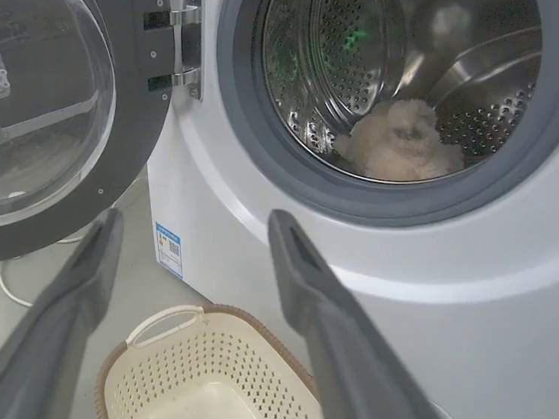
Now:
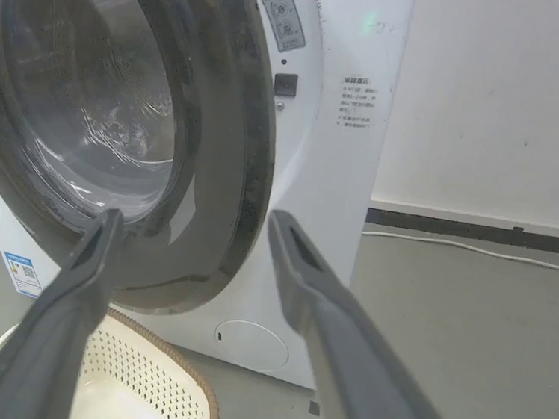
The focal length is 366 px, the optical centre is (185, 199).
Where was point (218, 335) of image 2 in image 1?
hidden
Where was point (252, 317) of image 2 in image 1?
[432, 392]
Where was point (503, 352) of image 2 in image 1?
out of view
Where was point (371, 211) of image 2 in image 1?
out of view
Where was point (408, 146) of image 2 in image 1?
out of view
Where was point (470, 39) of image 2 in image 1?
out of view
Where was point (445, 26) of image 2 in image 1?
out of view
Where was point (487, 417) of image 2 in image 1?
out of view
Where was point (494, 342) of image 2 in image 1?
out of view
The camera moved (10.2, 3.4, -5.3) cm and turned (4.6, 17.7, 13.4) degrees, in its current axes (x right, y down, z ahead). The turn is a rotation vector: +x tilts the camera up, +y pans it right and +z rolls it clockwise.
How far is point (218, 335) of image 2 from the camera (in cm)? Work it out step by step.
Same point in image 1: hidden, so can't triangulate
Estimated depth: about 57.4 cm
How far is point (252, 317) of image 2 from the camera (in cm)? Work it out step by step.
Same point in image 1: (432, 392)
Lens distortion: too large to triangulate
Estimated depth: about 52.3 cm
